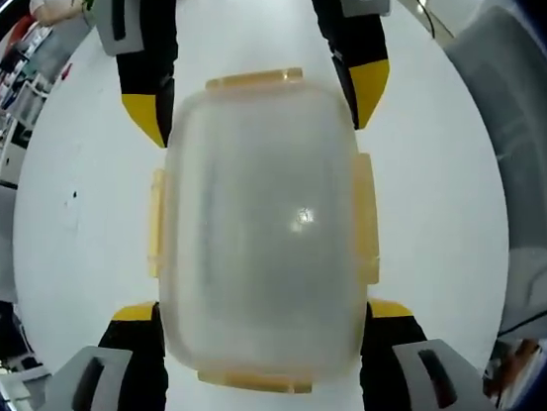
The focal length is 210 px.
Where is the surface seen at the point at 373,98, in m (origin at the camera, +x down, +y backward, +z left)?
(-0.058, -0.094, -0.055)

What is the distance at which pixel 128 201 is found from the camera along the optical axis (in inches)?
7.44

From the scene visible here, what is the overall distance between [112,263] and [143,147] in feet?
0.457

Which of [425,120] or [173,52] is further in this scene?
[425,120]

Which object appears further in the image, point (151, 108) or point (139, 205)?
point (139, 205)

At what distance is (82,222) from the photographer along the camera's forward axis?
197mm

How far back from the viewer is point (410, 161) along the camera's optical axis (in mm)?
160

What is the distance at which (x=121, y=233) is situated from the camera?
183mm

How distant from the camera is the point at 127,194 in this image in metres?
0.191

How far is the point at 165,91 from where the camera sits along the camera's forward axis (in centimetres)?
8.9

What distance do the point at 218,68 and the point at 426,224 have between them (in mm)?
275

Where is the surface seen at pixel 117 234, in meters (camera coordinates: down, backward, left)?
(0.032, -0.184, 0.172)

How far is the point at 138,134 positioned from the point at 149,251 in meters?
0.141

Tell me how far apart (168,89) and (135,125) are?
0.168 meters

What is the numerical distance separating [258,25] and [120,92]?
238 mm

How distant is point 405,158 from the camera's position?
16.1 cm

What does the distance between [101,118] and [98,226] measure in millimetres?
179

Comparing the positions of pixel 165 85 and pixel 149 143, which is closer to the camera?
pixel 165 85

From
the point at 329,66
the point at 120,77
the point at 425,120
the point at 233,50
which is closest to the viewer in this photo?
the point at 120,77

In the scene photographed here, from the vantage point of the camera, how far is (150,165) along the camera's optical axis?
0.192 meters

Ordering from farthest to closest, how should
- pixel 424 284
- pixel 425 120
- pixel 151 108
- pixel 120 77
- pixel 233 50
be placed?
pixel 233 50, pixel 425 120, pixel 424 284, pixel 151 108, pixel 120 77

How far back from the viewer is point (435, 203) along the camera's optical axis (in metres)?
0.150

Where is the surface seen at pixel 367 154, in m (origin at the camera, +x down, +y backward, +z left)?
(-0.043, -0.166, -0.082)
